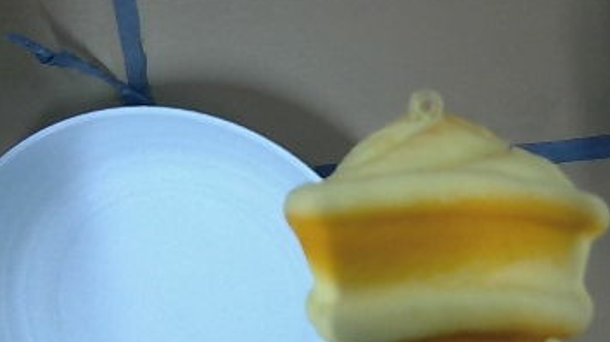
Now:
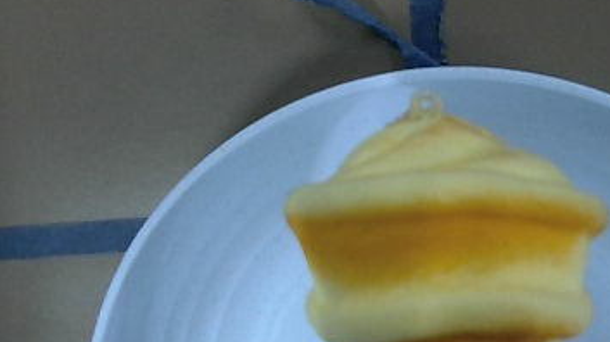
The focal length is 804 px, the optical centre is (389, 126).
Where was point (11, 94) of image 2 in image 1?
out of view
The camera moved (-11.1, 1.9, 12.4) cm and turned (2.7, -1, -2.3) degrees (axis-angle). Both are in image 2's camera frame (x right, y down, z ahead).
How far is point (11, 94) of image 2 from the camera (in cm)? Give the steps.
In image 1: out of view, so can't triangulate
Estimated depth ≈ 23.5 cm
